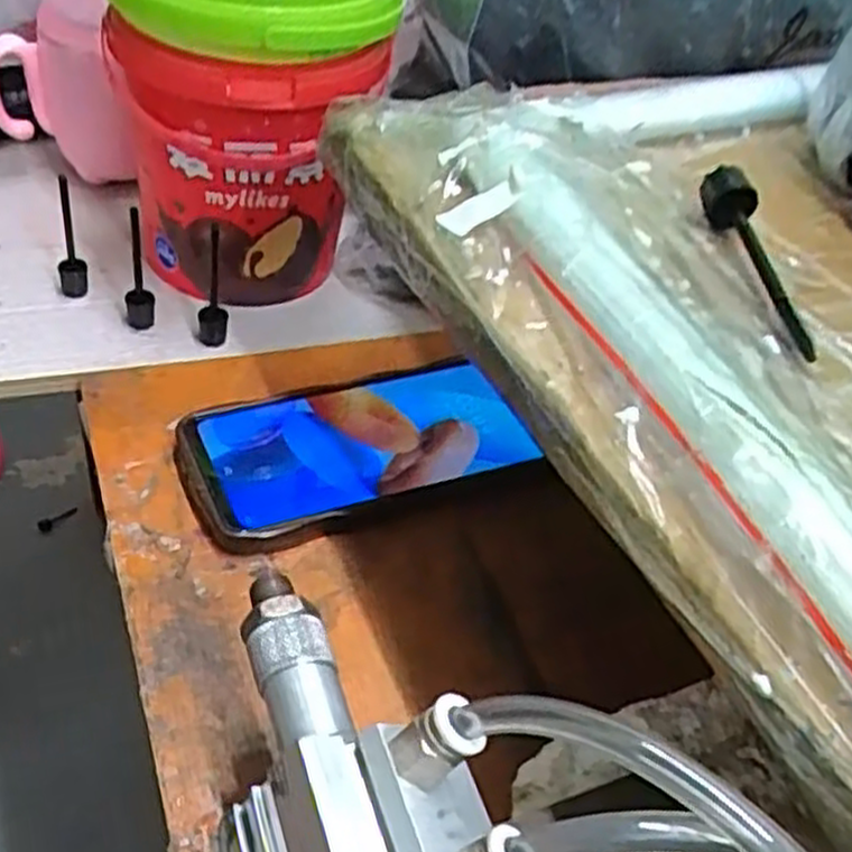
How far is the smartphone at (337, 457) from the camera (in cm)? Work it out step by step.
Edge pixels: (186, 492), (518, 417)
True size across the line of sight ~ 15.2 cm
Apparent size = sqrt((518 - 186)**2 + (492 - 417)**2) = 340 px
Focal length ~ 890 px
Depth = focal length * true size / apparent size = 890 * 15.2 / 340 = 39.8 cm
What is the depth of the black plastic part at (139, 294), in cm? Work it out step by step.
Edge pixels: (136, 207), (136, 330)
True size across the line of sight ~ 6.1 cm
Apparent size = 330 - 207 = 123 px
Depth = focal length * true size / apparent size = 890 * 6.1 / 123 = 44.1 cm
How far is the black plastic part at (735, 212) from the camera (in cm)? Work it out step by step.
Edge pixels: (731, 165), (806, 361)
True size across the line of sight ~ 6.3 cm
Apparent size = sqrt((806 - 731)**2 + (361 - 165)**2) = 210 px
Depth = focal length * true size / apparent size = 890 * 6.3 / 210 = 26.7 cm
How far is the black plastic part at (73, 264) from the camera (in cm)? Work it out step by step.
Edge pixels: (65, 176), (75, 299)
True size across the line of sight ~ 6.2 cm
Apparent size = sqrt((75 - 65)**2 + (299 - 176)**2) = 123 px
Depth = focal length * true size / apparent size = 890 * 6.2 / 123 = 44.9 cm
